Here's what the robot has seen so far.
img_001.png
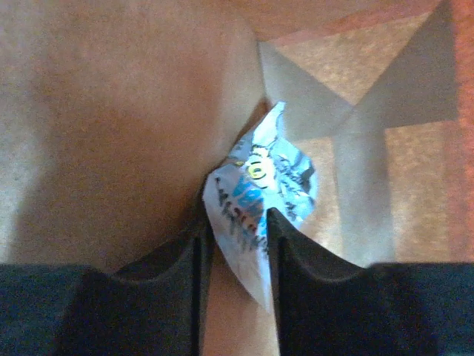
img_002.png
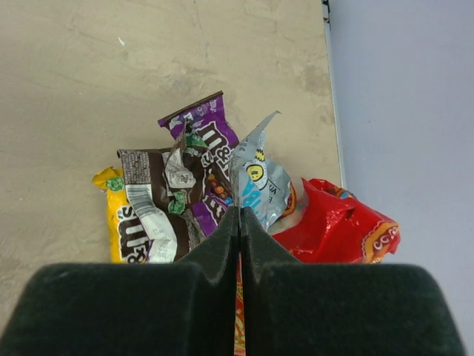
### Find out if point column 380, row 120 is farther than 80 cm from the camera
nope

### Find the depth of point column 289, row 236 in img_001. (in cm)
10.2 cm.

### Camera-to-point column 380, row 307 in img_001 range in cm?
Close to 3.1 cm.

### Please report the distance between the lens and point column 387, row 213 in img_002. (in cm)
The camera is 40.7 cm from point column 387, row 213 in img_002.

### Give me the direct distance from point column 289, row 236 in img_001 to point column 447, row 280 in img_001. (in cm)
That's roughly 7.0 cm.

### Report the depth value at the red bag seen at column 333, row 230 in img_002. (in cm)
About 24.7 cm from the camera.

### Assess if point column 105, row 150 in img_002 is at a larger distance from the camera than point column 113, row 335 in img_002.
yep

